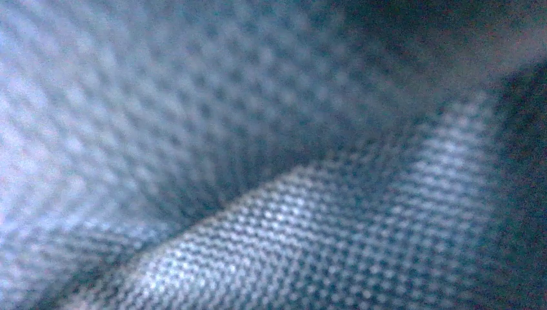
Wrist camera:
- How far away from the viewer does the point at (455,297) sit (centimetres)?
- 2.6 centimetres
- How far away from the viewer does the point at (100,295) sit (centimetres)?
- 2.8 centimetres
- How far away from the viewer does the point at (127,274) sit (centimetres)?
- 3.0 centimetres
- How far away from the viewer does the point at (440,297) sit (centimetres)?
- 2.6 centimetres
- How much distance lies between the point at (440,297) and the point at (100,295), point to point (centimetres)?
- 3.4 centimetres
